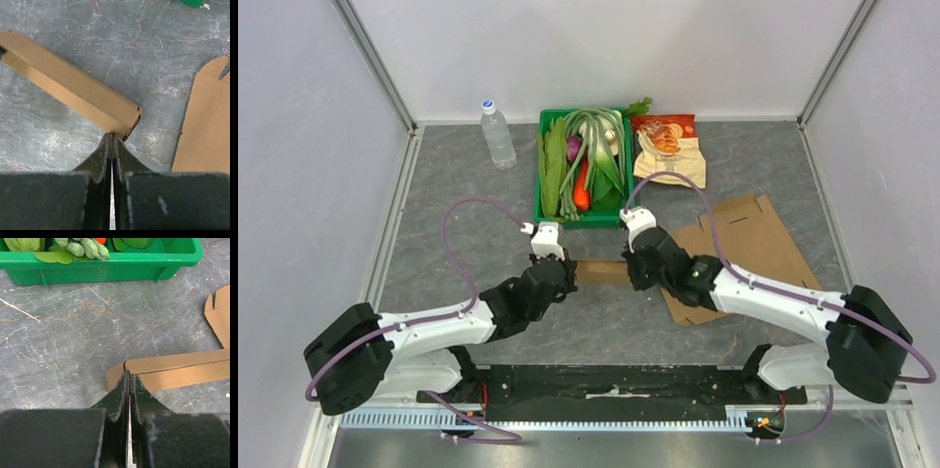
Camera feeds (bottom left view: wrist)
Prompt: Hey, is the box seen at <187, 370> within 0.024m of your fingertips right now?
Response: No

